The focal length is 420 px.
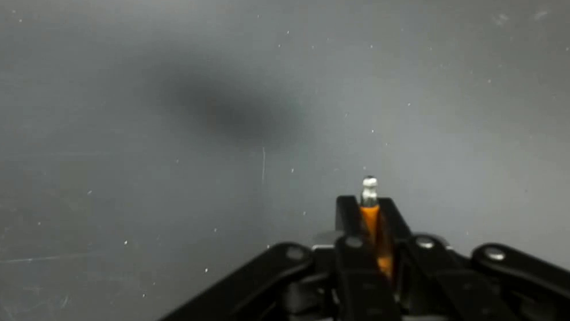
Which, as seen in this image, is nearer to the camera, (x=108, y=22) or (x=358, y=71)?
(x=108, y=22)

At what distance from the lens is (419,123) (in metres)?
0.28

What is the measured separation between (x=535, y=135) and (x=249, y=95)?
20.1 centimetres

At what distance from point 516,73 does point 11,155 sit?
0.32m

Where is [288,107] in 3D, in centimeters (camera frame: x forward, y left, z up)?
(26.5, -0.2, 3.3)

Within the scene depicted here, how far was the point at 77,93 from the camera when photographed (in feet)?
0.81

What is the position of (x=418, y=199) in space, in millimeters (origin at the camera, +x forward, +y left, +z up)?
(296, -94, -28)

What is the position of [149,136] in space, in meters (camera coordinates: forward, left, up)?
(0.259, 0.082, 0.015)

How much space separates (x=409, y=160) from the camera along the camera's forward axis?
0.29 metres

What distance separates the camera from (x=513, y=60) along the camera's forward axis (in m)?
0.28

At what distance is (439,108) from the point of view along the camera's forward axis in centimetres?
27.8

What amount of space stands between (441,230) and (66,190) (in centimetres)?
25.5

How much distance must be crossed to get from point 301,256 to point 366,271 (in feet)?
0.07

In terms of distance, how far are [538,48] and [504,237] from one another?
0.14 m

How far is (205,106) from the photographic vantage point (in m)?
0.26

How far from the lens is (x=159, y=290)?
290 mm

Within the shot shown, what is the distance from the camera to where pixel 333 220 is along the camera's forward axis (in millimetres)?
292

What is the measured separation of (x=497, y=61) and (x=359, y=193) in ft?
0.40

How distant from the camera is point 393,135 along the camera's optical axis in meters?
0.28

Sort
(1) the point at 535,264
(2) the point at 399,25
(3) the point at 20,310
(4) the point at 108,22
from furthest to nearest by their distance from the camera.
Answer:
(3) the point at 20,310 > (2) the point at 399,25 > (4) the point at 108,22 > (1) the point at 535,264

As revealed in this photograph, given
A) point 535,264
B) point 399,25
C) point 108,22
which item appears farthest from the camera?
point 399,25

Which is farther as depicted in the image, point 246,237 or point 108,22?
point 246,237

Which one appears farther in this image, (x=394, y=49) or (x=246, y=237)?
(x=246, y=237)
